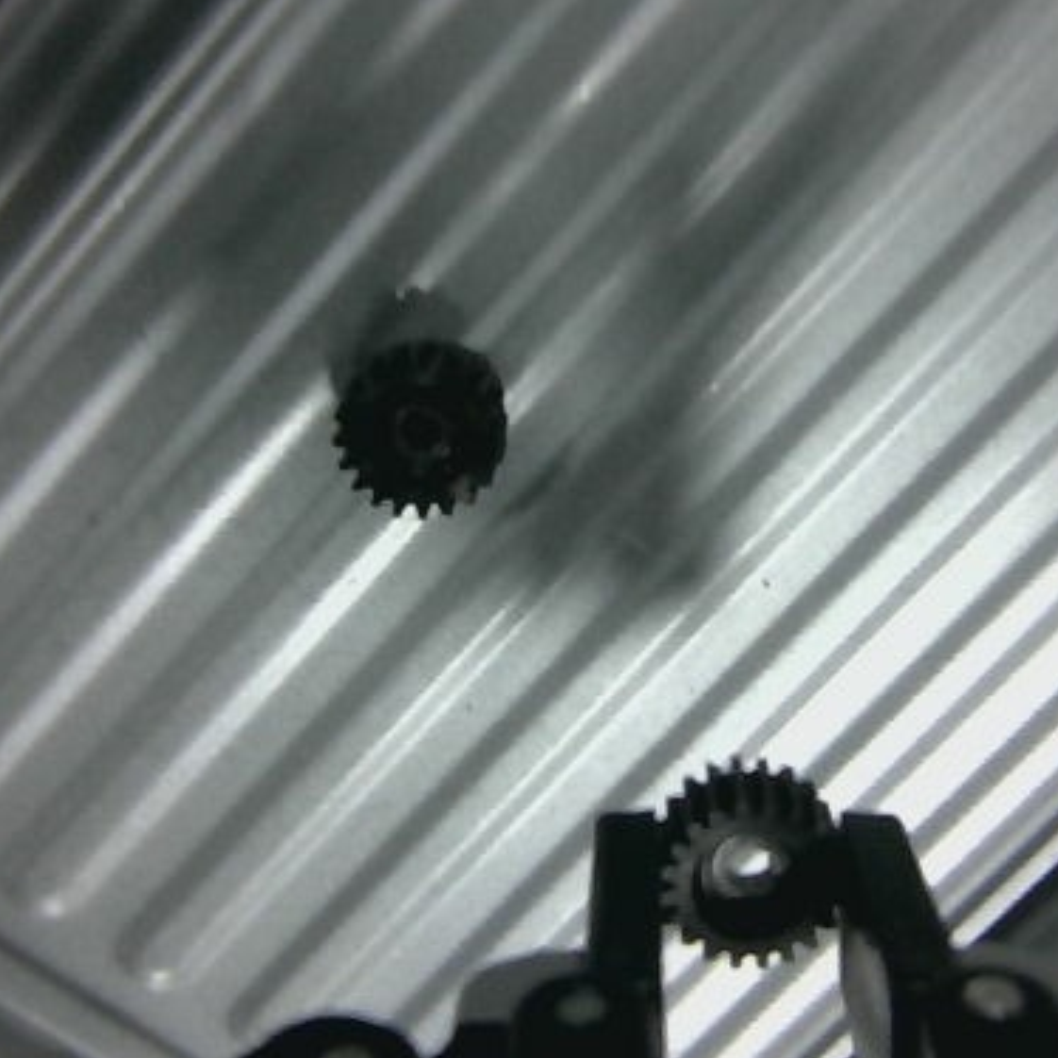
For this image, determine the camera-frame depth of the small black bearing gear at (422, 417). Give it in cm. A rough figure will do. Estimated at 17 cm.
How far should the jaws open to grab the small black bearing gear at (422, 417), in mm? The small black bearing gear at (422, 417): about 21 mm.
